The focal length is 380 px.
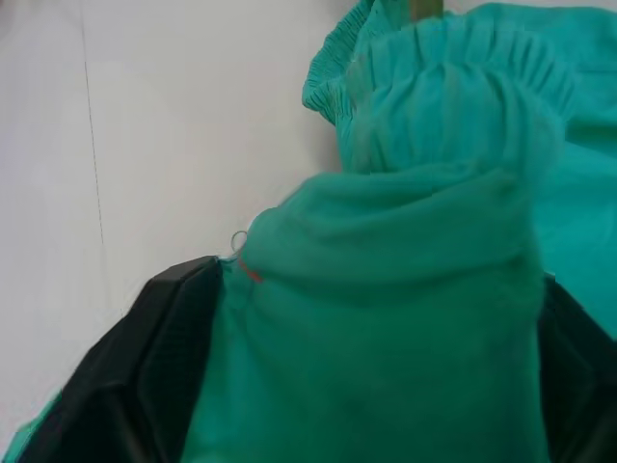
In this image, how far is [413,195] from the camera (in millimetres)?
74

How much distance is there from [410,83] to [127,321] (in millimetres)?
74

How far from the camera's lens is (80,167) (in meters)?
0.336

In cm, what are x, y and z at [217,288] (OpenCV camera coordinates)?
(-2.1, 1.3, 8.7)

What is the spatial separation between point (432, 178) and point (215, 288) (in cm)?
5.2

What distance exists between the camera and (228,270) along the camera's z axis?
0.094 metres

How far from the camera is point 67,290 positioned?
0.972 feet

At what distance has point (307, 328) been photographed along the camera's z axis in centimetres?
8.3

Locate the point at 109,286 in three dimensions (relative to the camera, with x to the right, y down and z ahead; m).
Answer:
(-0.148, 0.040, 0.281)

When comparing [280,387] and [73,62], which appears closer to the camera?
[280,387]

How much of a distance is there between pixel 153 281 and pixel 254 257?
0.079 feet

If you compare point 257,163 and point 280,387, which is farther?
point 257,163

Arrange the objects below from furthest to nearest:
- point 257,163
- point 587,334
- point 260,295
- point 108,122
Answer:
1. point 108,122
2. point 257,163
3. point 260,295
4. point 587,334

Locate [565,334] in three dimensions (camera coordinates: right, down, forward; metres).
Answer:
(0.047, 0.018, 0.068)

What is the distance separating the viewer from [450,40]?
83 millimetres

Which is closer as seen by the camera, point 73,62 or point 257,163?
point 257,163

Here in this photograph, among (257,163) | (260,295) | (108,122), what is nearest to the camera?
(260,295)

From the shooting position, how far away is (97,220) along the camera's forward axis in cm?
30.6

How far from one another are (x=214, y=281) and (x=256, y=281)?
0.011 meters

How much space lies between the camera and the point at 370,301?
0.249 ft

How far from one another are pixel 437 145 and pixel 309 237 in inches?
1.30

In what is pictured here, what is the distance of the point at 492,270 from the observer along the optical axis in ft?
0.231

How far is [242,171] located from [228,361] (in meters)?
0.186
